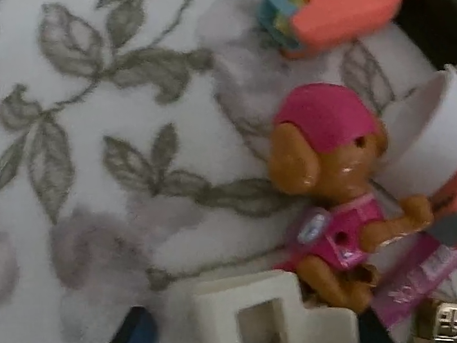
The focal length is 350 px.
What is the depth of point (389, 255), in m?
0.134
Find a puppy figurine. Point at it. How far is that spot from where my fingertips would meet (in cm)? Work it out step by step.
Where the fingertips would meet: pixel (248, 314), depth ~ 13.1 cm
Puppy figurine: pixel (327, 140), depth ~ 9.9 cm
Forward = object depth - fingertip depth = 9.9 - 13.1 = -3.2 cm
Right of the fingertips ~ 2.3 cm
Down from the fingertips ~ -5.9 cm
Total distance = sqrt(forward**2 + right**2 + down**2) = sqrt((-3.2)**2 + 2.3**2 + (-5.9)**2) = 7.1 cm
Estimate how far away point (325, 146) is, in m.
0.099
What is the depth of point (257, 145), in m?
0.132
